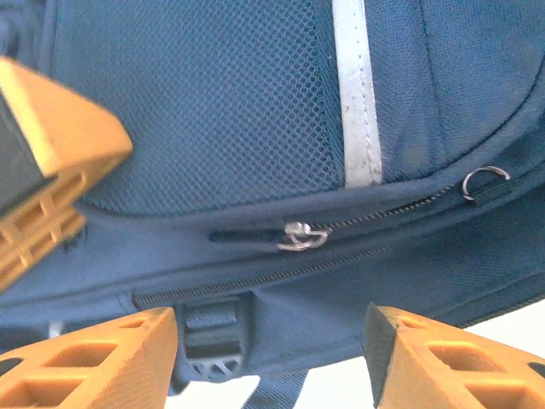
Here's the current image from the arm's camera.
which is deeper the spot at pixel (13, 135) or the spot at pixel (516, 325) -> The spot at pixel (516, 325).
Check if the spot at pixel (155, 84) is closer to camera than the spot at pixel (52, 162). True or false? -> False.
Is the spot at pixel (308, 152) farther from the camera than the spot at pixel (157, 284), or is it the other way around? -> The spot at pixel (157, 284).
Estimate the distance from the camera to the spot at pixel (143, 45). Measure in meters. -> Approximately 0.119 m.
Please determine how far apart the spot at pixel (516, 325) and the spot at pixel (143, 45) are. Measure in meters. -> Approximately 0.183 m.
